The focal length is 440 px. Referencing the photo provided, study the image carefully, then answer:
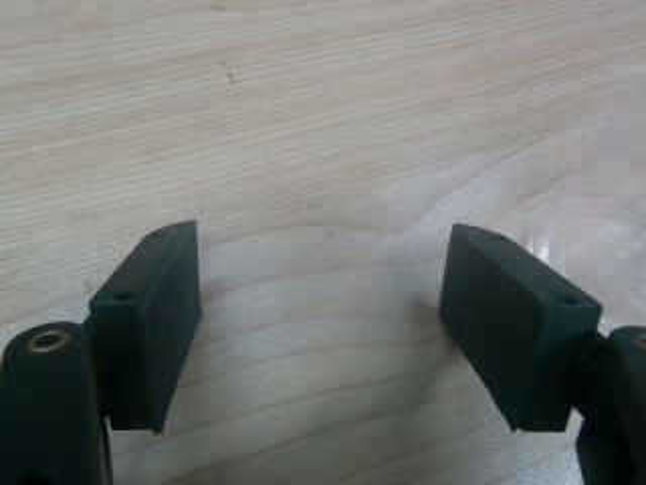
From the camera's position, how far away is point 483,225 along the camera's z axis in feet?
0.406

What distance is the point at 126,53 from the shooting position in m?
0.144

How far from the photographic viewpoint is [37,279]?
0.341 ft

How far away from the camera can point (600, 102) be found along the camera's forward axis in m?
0.151

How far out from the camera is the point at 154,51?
146mm

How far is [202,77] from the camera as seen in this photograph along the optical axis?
0.142 metres

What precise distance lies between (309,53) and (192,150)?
56mm

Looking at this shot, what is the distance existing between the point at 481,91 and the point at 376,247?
7.0cm

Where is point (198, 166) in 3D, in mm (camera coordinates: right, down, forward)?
(-36, -22, 124)

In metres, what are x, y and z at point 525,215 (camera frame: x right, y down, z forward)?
(0.056, -0.008, 0.127)

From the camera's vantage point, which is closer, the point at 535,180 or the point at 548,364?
the point at 548,364

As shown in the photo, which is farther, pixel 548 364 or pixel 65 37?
pixel 65 37

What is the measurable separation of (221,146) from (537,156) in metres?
0.095

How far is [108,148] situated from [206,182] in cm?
3.3

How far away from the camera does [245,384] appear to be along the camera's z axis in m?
0.098

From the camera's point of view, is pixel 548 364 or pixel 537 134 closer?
pixel 548 364

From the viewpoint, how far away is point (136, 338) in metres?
0.064

